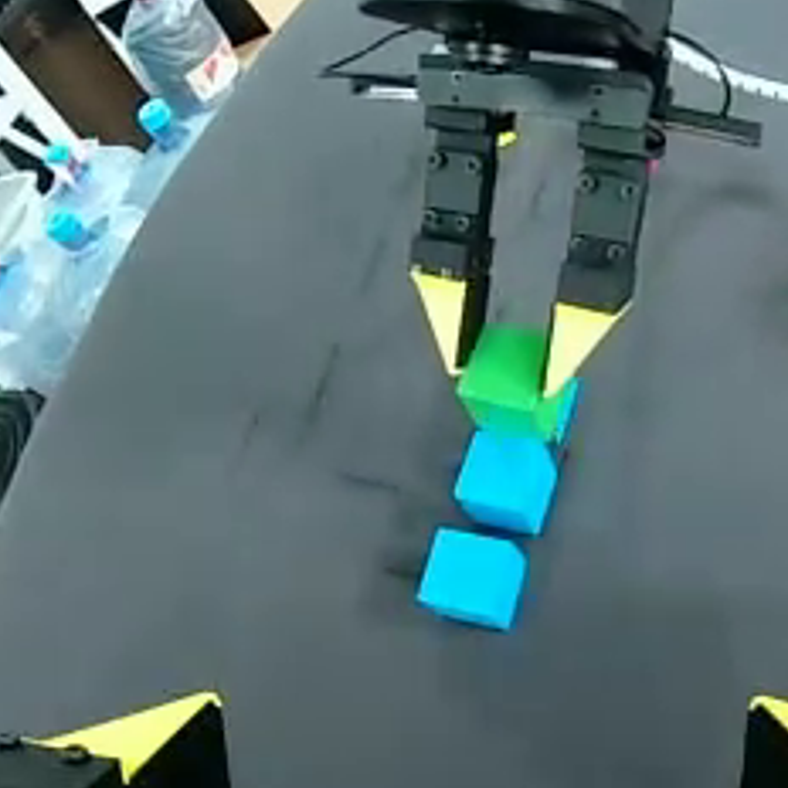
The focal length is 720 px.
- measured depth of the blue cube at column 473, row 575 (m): 0.266
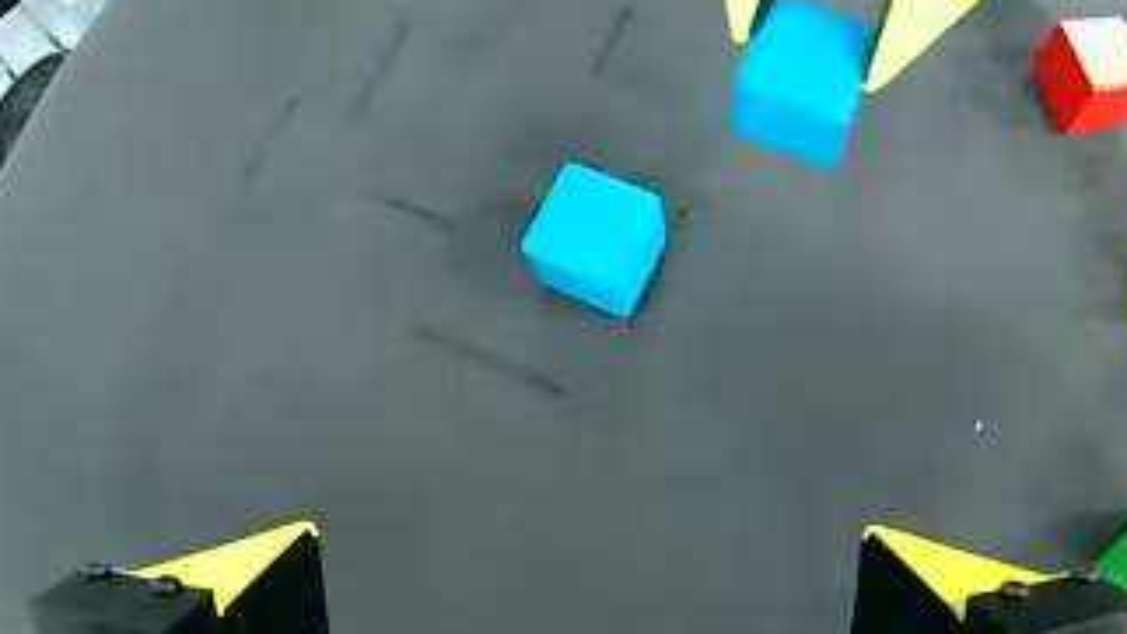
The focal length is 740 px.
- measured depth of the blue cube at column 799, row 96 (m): 0.173
